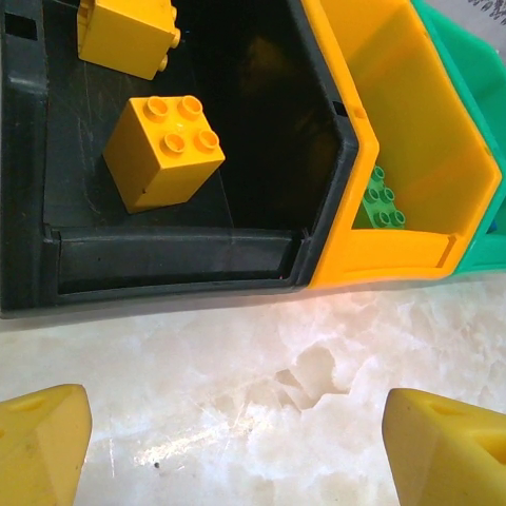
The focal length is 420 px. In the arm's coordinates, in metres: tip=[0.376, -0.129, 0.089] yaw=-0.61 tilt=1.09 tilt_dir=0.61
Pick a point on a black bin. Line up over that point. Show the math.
Black bin: pixel (19, 190)
Where the gripper would land: (123, 438)
Error right in the image ≈ -0.055 m
Error up in the image ≈ 0.049 m
Image right, in the arm's axes = (cos(yaw), sin(yaw)) = (cos(-0.61), sin(-0.61)) = (0.820, -0.573)
Image up, in the arm's axes = (-sin(yaw), cos(yaw)) = (0.573, 0.820)
Move = error right × image right + error up × image up = -0.055 × (0.820, -0.573) + 0.049 × (0.573, 0.820) = (-0.017, 0.072) m
New position = tip + move = (0.376, -0.129) + (-0.017, 0.072) = (0.359, -0.057) m
Distance to move = √((-0.017)² + 0.072²) = 0.074 m
Lined up before moving (within 0.02 m)? 0.074 ≥ 0.02, so no
